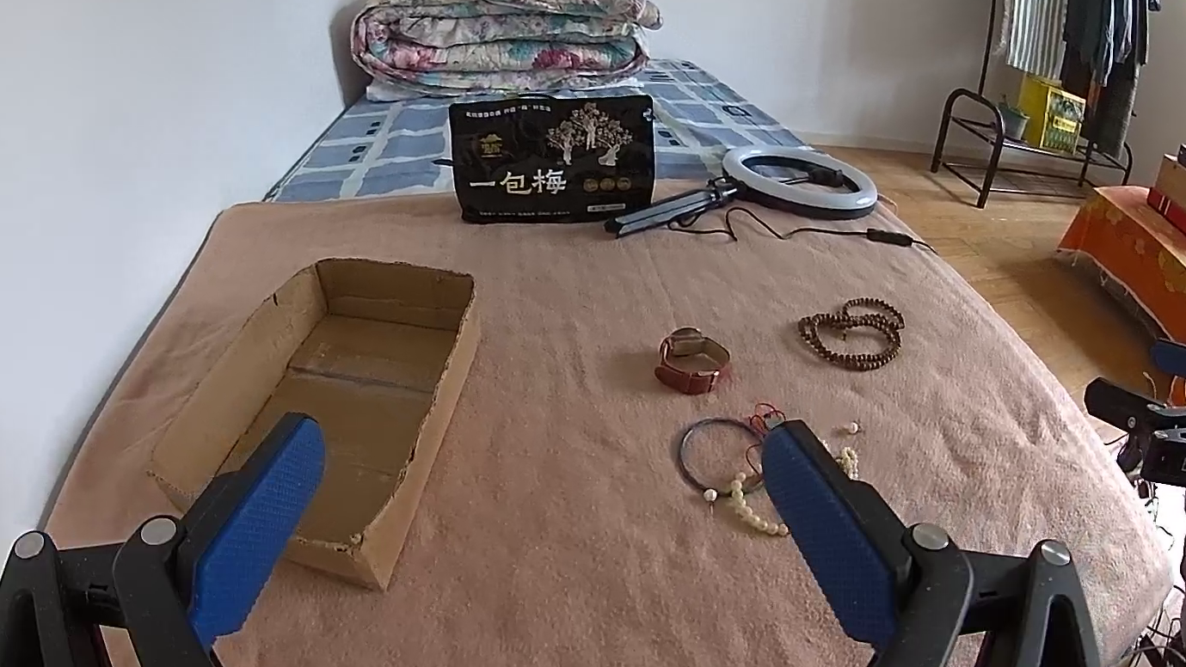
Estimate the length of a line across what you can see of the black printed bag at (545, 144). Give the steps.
Actual size: about 15.4 cm
Endpoints: (545, 94), (545, 223)
Size in pixels = 223 - 94 = 129 px
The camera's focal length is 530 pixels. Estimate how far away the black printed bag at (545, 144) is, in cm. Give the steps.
Depth = focal length * actual size / size in pixels = 530 * 15.4 / 129 = 63.3 cm
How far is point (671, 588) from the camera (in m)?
0.265
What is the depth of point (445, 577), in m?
0.277
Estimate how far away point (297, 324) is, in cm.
43.8
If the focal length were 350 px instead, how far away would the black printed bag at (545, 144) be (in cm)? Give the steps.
Depth = focal length * actual size / size in pixels = 350 * 15.4 / 129 = 41.8 cm
